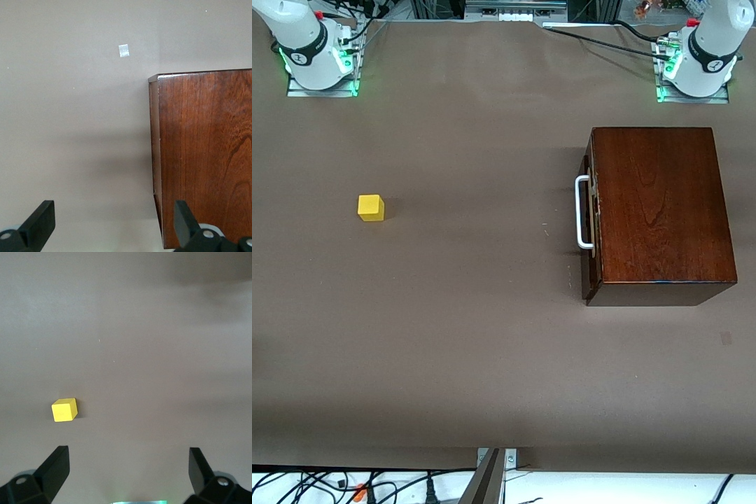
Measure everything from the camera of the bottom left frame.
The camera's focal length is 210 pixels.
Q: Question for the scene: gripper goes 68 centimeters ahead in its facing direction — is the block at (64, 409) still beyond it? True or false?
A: false
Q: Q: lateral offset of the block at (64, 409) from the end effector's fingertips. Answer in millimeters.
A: left by 196 millimeters
